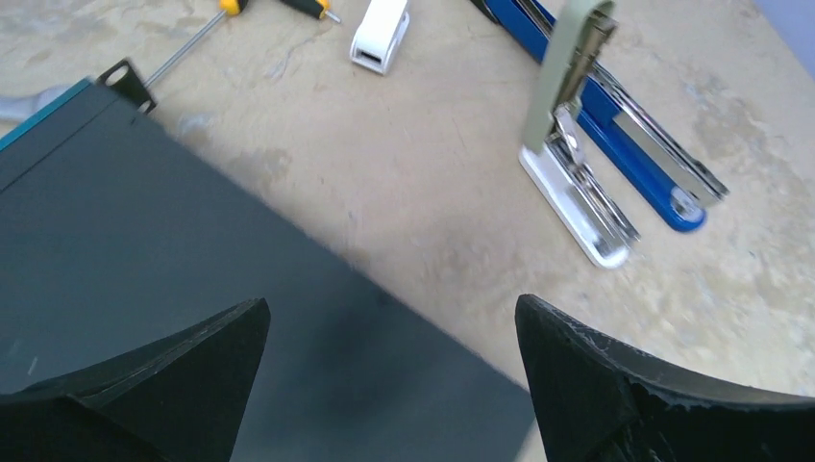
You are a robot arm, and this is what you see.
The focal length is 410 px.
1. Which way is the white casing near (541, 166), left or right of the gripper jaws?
Right.
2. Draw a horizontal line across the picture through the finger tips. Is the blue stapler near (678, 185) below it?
No.
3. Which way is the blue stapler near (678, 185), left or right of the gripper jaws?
Right.
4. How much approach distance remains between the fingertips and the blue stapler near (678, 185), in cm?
15.4cm.
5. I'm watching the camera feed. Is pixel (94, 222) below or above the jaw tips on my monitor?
Above.
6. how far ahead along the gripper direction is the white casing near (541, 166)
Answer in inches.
5.8in.
